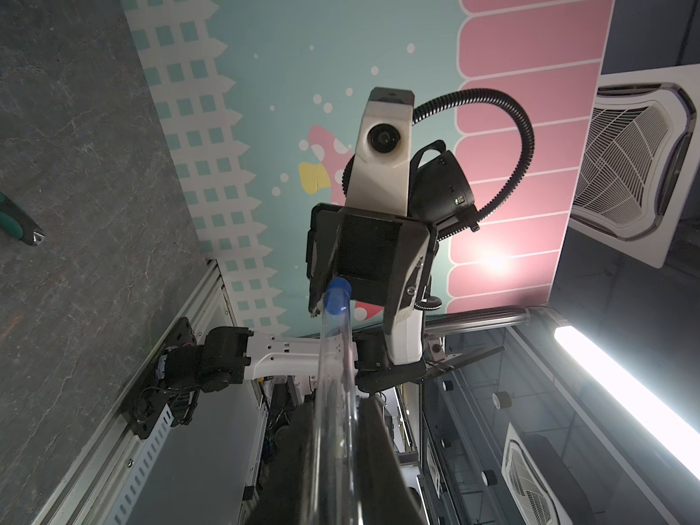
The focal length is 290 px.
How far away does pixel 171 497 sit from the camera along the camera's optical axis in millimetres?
474

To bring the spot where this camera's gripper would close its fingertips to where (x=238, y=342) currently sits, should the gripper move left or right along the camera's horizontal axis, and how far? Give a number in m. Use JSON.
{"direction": "left", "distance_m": 0.182}

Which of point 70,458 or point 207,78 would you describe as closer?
point 70,458

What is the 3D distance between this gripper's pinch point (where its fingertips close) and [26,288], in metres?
0.38

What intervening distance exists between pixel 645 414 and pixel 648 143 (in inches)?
68.65

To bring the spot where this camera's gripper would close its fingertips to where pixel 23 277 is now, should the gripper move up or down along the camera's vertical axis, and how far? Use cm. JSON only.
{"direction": "up", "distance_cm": 3.4}

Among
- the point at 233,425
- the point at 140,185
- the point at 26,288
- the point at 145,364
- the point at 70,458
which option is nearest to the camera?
the point at 26,288

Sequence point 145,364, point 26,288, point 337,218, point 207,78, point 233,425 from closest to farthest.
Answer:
point 337,218, point 26,288, point 145,364, point 207,78, point 233,425

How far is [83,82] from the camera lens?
38.1 centimetres

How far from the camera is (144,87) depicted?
0.52m

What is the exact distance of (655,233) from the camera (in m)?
1.68

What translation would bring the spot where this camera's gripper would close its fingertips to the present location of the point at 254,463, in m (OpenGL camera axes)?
(-0.277, -0.506, -0.763)

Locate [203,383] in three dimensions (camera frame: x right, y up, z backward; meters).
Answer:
(-0.234, -0.179, -0.458)

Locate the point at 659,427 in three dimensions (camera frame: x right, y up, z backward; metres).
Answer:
(0.551, -0.275, -0.567)

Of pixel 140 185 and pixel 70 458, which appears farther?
pixel 140 185

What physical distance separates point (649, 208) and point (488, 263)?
1551 mm

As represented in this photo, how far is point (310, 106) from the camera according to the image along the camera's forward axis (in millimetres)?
624

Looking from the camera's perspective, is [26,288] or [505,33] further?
[505,33]

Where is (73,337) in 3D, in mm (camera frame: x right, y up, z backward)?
(-327, -83, -328)

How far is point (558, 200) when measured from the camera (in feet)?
2.51

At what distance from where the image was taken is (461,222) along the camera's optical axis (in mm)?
305

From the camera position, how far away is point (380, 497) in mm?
62

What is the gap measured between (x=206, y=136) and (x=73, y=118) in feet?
0.93

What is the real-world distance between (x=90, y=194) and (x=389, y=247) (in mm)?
412

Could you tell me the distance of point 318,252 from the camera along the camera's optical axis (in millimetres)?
224

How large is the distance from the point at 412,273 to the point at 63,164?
43.5 centimetres

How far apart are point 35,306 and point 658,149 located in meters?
2.44
